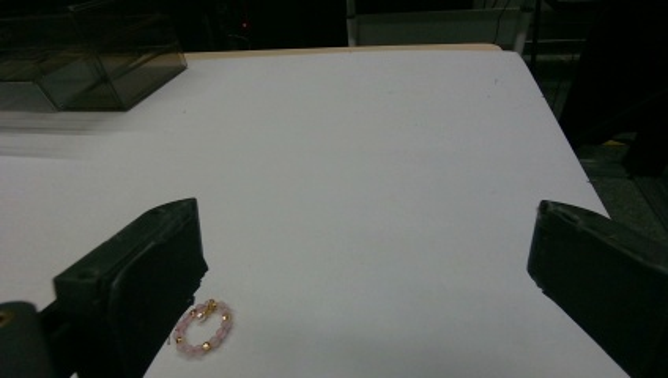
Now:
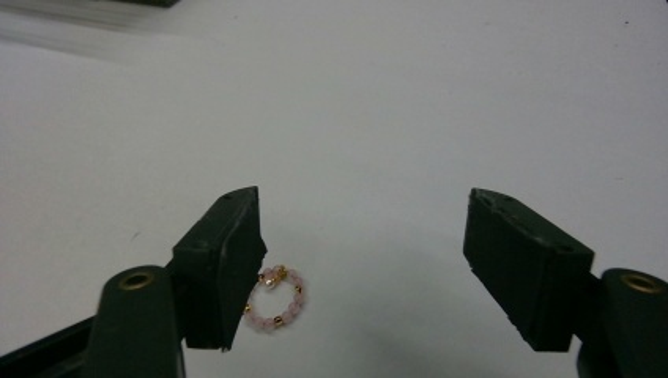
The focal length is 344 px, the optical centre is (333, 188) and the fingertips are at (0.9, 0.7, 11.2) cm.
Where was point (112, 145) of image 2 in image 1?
[66, 226]
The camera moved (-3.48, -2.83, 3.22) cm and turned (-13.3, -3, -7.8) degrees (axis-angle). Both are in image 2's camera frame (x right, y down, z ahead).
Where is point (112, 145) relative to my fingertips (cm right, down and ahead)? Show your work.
In image 1: (66, 226)
Lens distortion: small
Without the rotation = (66, 226) rotated by (13.3, 3, 7.8) degrees = (93, 111)
Shift in y = 111 - 145 = -34 px
Pixels from centre = 111 - 188 = -77 px
Depth = (focal length × move down - pixels from centre × move ahead) / shift = (344 × (-2.83) - (-77) × 3.22) / (-34) = (-973.52 - (-247.94)) / (-34) = -725.58 / (-34) = 21.3 cm
Right of the camera ≈ -13.8 cm
Down from the camera ≈ -2.7 cm
Offset = (right, down, depth) - fingertips = (-13.8, -2.7, 21.3) - (0.9, 0.7, 11.2) = (-14.7, -3.4, 10.1) cm
Would closing now pinch that exact spot? no
